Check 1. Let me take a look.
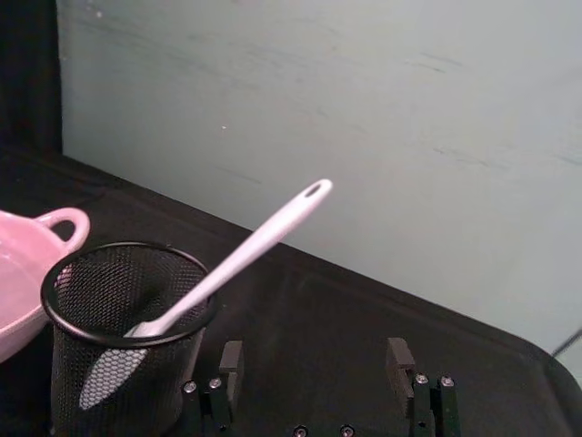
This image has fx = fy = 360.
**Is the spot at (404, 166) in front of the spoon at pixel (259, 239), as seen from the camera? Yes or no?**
no

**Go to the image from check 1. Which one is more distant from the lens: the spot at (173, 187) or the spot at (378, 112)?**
the spot at (173, 187)

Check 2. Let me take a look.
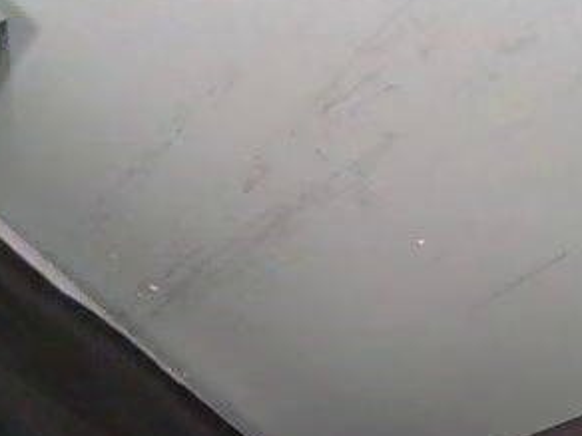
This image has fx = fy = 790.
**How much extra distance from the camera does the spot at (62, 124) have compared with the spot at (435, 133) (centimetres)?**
~15.3 centimetres

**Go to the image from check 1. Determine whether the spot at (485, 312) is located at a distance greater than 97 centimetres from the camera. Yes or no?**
no

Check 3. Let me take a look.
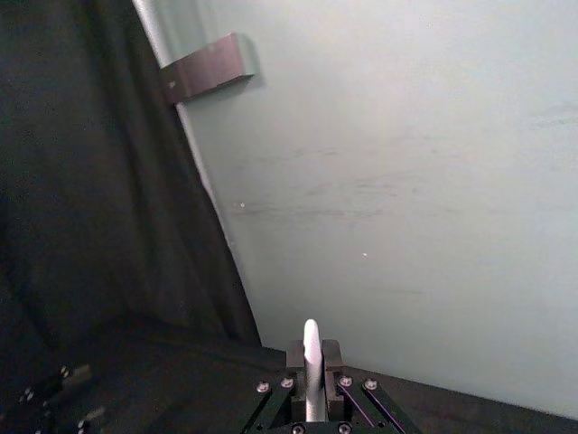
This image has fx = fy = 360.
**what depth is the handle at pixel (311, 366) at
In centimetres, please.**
~14.8 centimetres

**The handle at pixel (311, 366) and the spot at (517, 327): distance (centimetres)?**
~70.2 centimetres

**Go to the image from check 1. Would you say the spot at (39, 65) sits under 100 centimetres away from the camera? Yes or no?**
yes

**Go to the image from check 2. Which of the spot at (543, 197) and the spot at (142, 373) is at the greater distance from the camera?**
the spot at (142, 373)

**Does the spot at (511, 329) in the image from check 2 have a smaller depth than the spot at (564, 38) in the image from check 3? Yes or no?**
no

